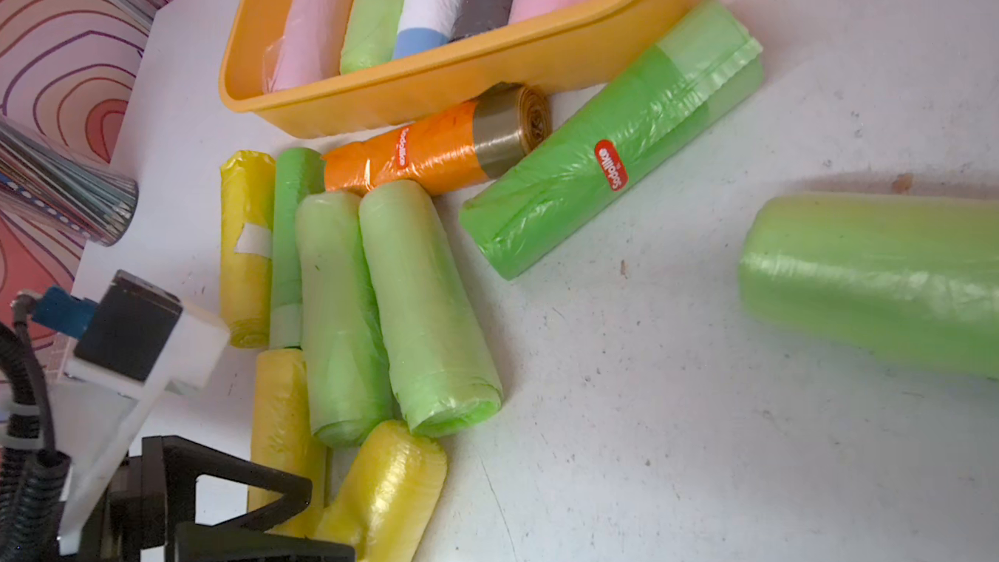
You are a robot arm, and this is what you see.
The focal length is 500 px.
Q1. Is the green roll at column 701, row 69's width bigger than 10 centimetres? Return JSON.
A1. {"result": false}

Q2. Compare the green roll at column 701, row 69 with the pink roll at column 317, row 20: which one is closer to the camera? Return JSON.
A2. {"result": "green roll"}

Q3. At what distance from the camera does the yellow roll at column 247, row 174 appear in centimetres? Return JSON.
A3. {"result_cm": 39.5}

